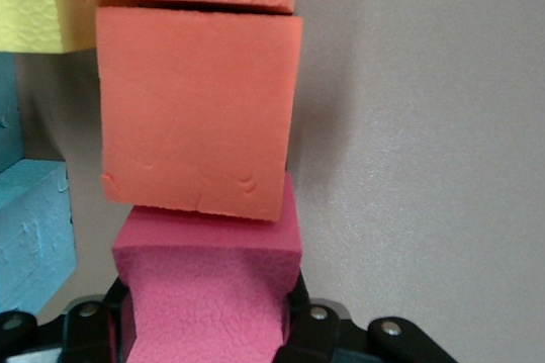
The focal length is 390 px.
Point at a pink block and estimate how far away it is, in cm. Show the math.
Pixel: (209, 278)
Edges: (132, 294), (298, 273)
Apparent span = √((298 − 132)² + (294 − 273)²) = 167 px
True span ≈ 5.7 cm
Depth = focal length × true span / apparent span = 390 × 5.7 / 167 = 13.3 cm
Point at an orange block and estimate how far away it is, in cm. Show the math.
Pixel: (198, 84)
Edges: (189, 209), (200, 12)
Apparent span = √((200 − 189)² + (209 − 12)²) = 197 px
True span ≈ 5.9 cm
Depth = focal length × true span / apparent span = 390 × 5.9 / 197 = 11.7 cm
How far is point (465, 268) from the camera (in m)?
0.179
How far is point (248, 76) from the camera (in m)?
0.108
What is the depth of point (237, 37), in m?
0.105
